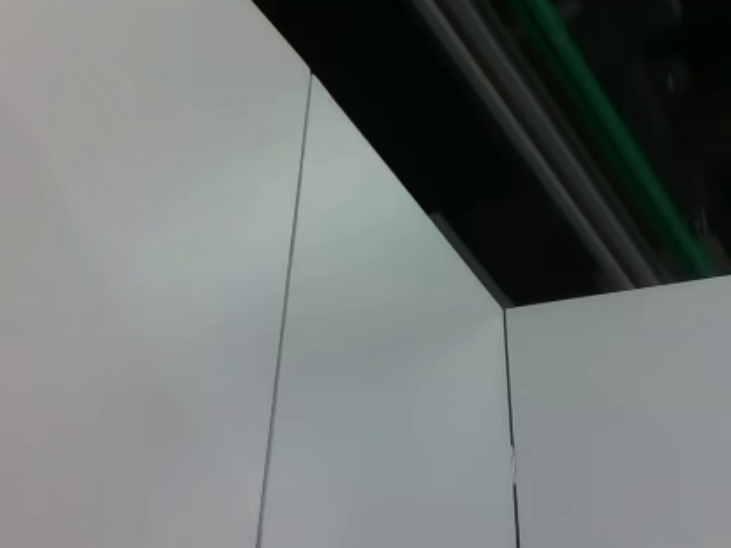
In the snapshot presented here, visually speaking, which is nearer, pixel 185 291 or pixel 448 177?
pixel 185 291

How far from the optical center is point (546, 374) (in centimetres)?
121.6

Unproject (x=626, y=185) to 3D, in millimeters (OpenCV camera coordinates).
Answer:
(914, -310, 3787)

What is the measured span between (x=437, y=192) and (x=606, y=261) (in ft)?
2.544

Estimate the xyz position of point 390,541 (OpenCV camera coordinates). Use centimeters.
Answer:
(2.0, 21.3, 85.6)

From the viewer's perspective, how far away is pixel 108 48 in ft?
2.384

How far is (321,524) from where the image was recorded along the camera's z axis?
0.774m

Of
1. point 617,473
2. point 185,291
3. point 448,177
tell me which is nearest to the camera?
point 185,291

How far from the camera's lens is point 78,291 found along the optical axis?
0.619 metres

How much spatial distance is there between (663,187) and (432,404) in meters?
3.009

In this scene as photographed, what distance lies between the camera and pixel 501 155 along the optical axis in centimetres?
353.0

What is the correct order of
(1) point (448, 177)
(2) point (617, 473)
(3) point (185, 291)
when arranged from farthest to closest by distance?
(1) point (448, 177) → (2) point (617, 473) → (3) point (185, 291)

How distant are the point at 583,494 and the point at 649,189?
287.9 cm

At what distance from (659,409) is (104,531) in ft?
2.354

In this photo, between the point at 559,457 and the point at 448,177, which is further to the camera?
the point at 448,177

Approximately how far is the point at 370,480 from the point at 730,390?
458 mm

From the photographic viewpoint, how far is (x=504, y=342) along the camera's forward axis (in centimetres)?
126.6

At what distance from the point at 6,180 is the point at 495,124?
2941mm

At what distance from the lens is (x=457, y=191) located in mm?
3591

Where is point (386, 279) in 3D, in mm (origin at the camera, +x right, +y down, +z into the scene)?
(20, 5, 1024)

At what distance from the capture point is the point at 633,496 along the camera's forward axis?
1.081 metres

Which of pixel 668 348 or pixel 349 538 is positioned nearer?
pixel 349 538

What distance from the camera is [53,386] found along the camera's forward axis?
57.7cm
